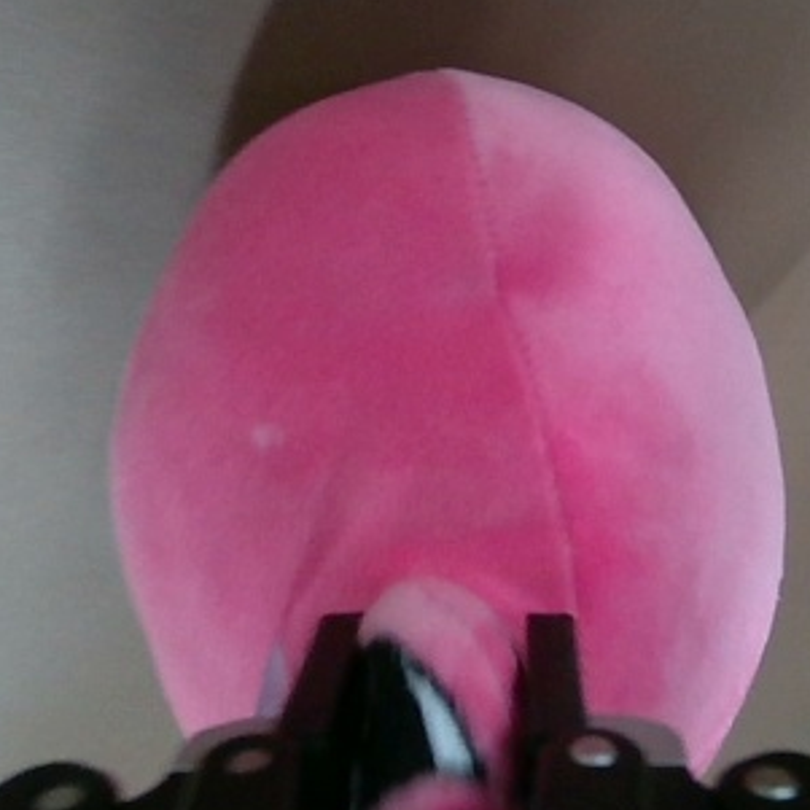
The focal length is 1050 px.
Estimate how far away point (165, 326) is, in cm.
18.6
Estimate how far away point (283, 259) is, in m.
0.179
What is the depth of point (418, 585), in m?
0.140
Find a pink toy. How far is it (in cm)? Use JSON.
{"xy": [445, 394], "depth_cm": 16.1}
